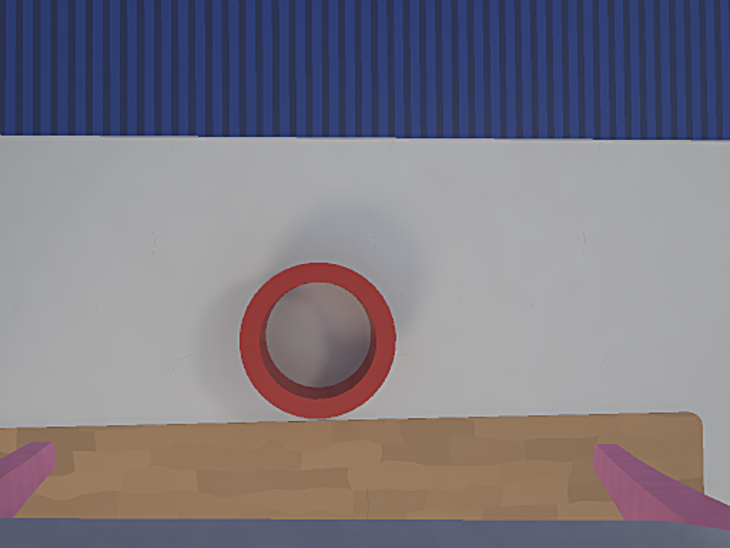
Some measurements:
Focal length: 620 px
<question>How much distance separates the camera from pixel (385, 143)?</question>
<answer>That's 18.0 inches.</answer>
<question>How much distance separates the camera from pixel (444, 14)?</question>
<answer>That's 46.8 inches.</answer>
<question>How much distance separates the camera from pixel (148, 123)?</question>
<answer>That's 45.1 inches.</answer>
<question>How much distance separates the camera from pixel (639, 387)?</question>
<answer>That's 18.4 inches.</answer>
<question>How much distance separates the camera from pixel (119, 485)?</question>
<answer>That's 17.2 inches.</answer>
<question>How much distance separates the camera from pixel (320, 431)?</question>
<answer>That's 17.6 inches.</answer>
